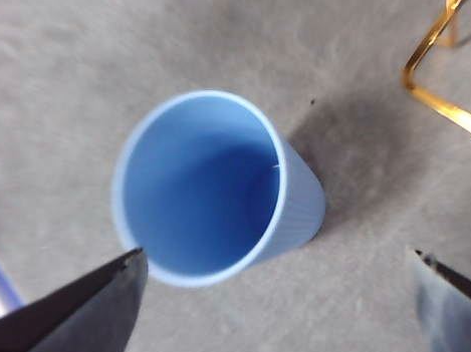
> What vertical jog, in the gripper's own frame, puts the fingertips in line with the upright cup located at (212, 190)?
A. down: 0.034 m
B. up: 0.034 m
A.
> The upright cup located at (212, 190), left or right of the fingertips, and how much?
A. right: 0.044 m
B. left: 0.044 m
B.
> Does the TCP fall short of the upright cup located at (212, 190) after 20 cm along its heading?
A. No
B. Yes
A.
